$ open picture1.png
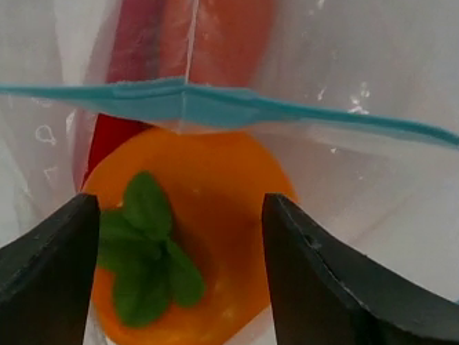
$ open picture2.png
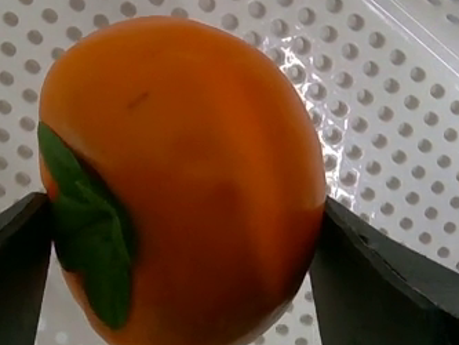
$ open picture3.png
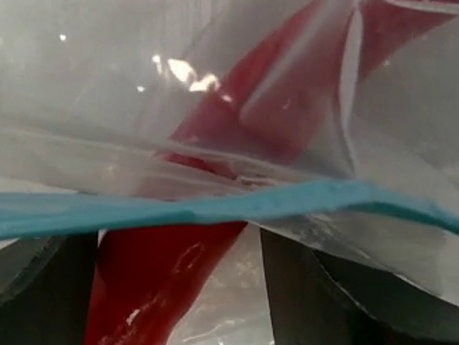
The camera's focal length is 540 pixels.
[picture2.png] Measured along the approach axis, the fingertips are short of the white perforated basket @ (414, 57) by 0.09 metres.
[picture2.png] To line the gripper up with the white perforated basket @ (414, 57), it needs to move 0.10 metres to the right.
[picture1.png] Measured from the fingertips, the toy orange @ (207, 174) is 0.01 metres away.
